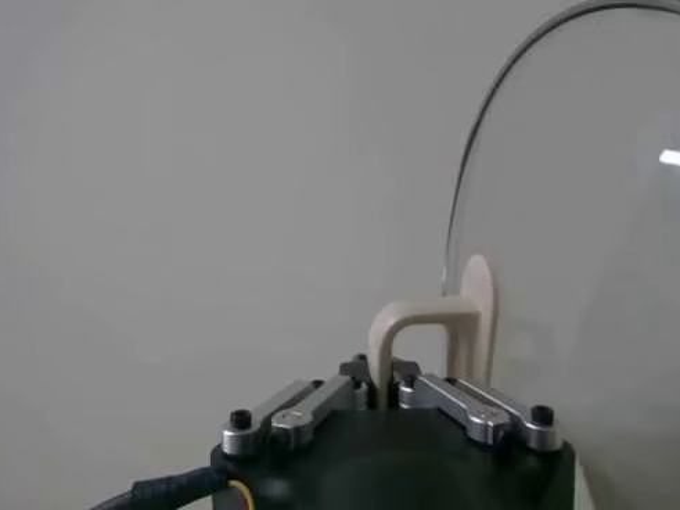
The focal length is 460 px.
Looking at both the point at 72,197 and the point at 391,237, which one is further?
the point at 72,197

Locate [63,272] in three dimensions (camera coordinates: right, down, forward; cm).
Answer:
(-47.9, 3.0, 79.5)

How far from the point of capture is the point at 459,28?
1.749ft

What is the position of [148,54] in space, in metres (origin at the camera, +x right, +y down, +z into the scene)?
(-0.265, -0.277, 0.635)

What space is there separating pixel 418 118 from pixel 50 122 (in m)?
0.57

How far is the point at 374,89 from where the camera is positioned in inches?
22.74

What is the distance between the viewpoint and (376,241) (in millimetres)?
637

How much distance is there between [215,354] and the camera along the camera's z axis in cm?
76.1

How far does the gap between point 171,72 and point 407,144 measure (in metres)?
0.34

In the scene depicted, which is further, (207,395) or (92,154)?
(207,395)

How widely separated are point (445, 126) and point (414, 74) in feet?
0.24

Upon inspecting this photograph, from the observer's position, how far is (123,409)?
85.2 centimetres

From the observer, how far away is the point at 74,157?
718 millimetres

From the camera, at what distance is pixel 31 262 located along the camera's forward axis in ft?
2.64

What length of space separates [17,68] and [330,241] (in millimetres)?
546

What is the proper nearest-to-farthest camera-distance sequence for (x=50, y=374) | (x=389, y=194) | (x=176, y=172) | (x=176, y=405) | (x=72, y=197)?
(x=389, y=194), (x=176, y=172), (x=72, y=197), (x=176, y=405), (x=50, y=374)

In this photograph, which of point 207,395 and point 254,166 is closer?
point 254,166

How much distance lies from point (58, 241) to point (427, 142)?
63.1 centimetres

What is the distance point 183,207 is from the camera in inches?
27.34

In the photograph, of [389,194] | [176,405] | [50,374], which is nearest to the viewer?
[389,194]

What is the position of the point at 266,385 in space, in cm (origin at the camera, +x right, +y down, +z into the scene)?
(-12.1, 21.6, 75.3)

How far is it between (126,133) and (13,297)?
1.366ft

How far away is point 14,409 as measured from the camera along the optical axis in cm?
93.9
